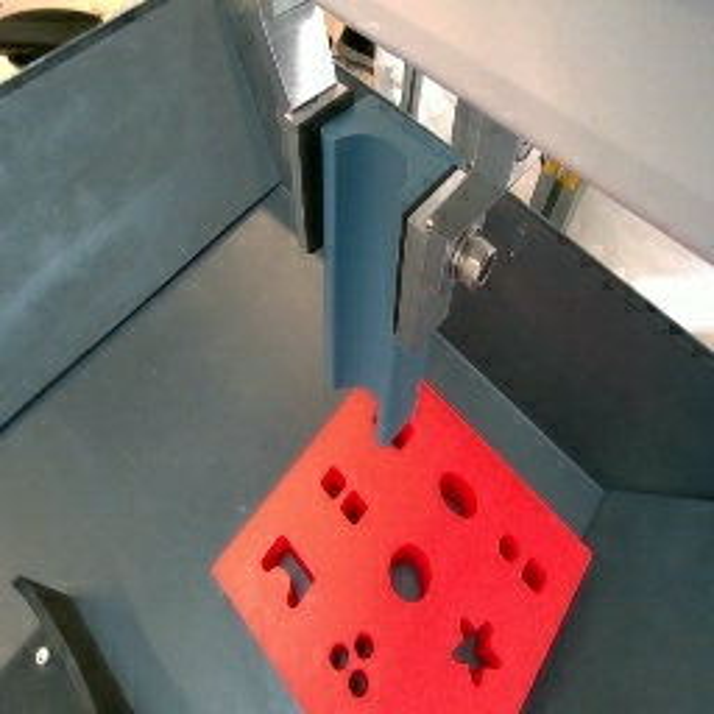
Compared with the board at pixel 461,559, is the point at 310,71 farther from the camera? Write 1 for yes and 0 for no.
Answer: 0
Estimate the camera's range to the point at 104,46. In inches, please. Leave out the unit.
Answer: 19.1
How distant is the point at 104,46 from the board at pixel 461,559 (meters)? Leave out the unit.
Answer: 0.553
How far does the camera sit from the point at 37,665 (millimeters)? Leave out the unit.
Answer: 366
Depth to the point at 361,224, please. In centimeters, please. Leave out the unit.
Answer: 14.8
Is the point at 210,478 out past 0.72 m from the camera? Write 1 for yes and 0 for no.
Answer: 0
